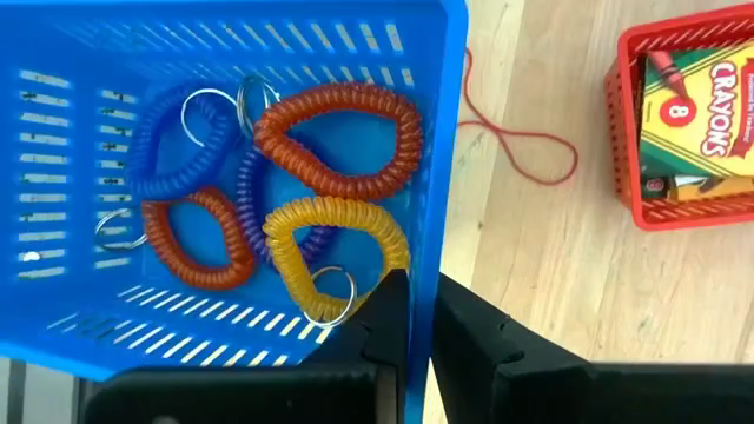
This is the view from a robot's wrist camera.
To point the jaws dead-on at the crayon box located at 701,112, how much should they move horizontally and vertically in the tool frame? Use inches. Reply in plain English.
The in-plane displacement from the gripper axis to the crayon box located at 701,112 amounts to 6.6 inches right and 1.5 inches up.
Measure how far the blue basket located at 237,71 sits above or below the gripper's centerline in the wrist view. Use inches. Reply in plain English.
In gripper coordinates, the vertical delta from the gripper's pointing axis to the blue basket located at 237,71 is 2.3 inches up.
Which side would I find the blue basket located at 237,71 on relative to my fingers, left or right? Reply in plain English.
From the hand's current position, the blue basket located at 237,71 is to the left.
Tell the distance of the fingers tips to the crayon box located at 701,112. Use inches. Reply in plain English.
Right now, the crayon box located at 701,112 is 8.2 inches from the gripper tips.
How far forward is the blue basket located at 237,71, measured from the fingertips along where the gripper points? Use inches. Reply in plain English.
Along where the gripper points, the separation between its tips and the blue basket located at 237,71 is 4.6 inches.
